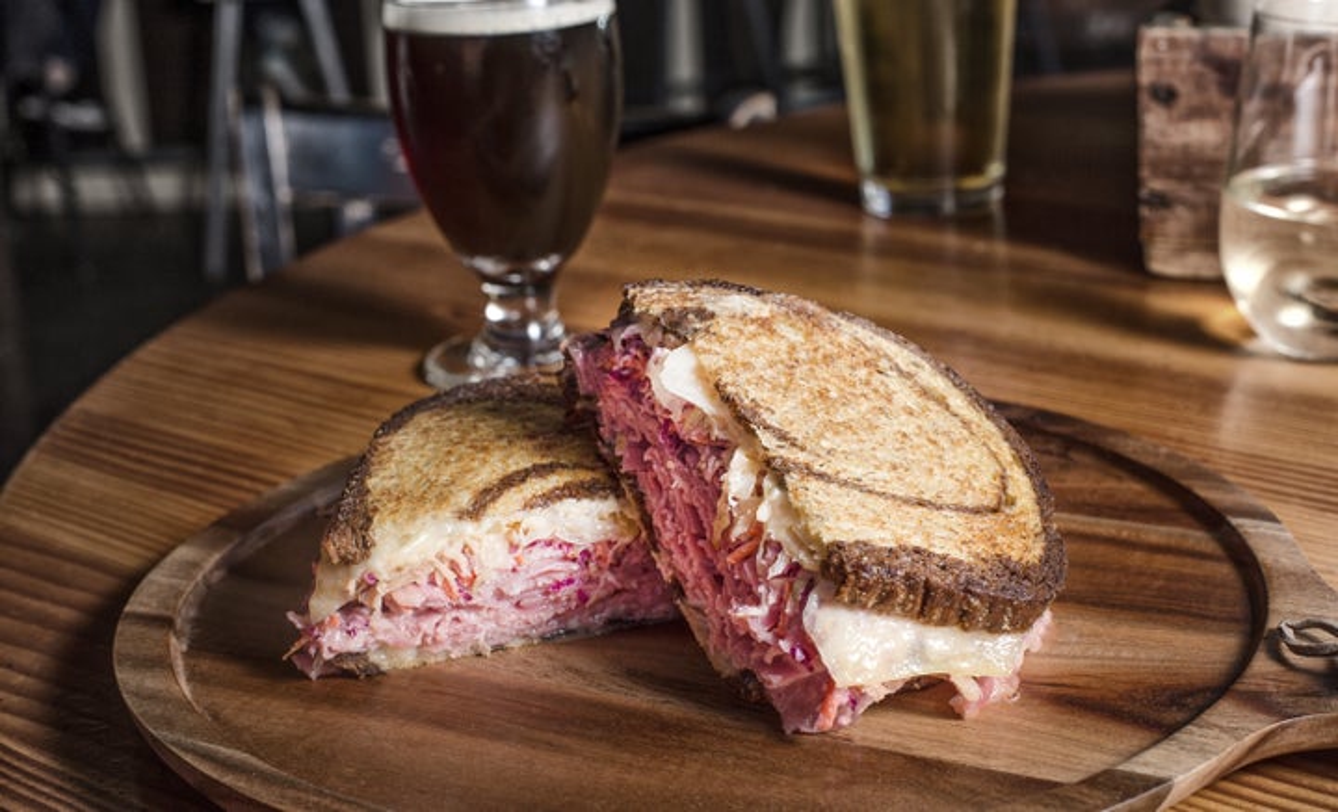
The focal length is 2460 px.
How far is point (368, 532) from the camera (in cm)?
72.3
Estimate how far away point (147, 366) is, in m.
0.980
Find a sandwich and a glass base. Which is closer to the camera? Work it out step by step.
Sandwich: pixel (824, 500), depth ≈ 68.9 cm
Glass base: pixel (478, 363), depth ≈ 94.6 cm
Compare the depths: 68.9 < 94.6
Closer to the camera: sandwich
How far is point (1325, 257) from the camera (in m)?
0.892
